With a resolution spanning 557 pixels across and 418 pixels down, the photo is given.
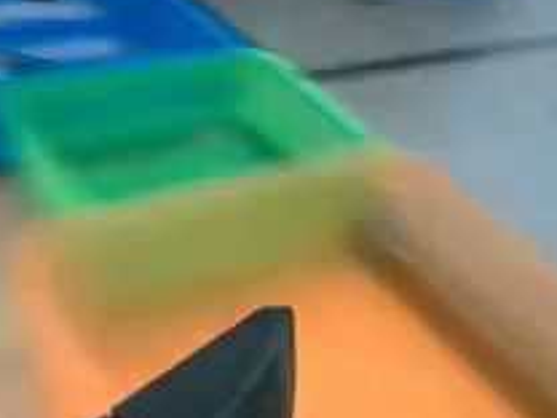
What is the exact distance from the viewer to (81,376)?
0.907 ft

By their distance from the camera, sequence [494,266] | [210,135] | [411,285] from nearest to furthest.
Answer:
[494,266] < [411,285] < [210,135]

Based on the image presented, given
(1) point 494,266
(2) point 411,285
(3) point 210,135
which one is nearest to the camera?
(1) point 494,266

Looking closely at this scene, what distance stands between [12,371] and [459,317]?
0.184 m

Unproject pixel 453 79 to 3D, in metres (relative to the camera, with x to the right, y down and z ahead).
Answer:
(0.544, -0.400, 2.620)

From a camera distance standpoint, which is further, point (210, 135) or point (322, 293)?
point (210, 135)

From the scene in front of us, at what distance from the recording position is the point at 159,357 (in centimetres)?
35.3

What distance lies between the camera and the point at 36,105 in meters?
0.412

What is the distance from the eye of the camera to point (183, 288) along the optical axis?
0.371 meters

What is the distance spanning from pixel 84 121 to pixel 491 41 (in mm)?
2659

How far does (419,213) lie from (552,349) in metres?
0.085

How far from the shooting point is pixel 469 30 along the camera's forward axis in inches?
116.16

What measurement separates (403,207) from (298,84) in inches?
3.78

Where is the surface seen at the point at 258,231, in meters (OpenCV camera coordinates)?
(-0.007, 0.010, 0.377)

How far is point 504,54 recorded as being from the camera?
9.312 ft

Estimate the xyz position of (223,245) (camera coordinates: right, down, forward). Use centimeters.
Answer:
(-2.2, 1.5, 36.9)

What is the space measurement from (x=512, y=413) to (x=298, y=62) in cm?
221.6

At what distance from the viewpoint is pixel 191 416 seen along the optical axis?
0.076 m

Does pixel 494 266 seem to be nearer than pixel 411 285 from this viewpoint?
Yes

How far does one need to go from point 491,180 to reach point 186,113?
1.810 metres

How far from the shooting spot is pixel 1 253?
0.393m

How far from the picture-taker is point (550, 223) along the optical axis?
2052 mm
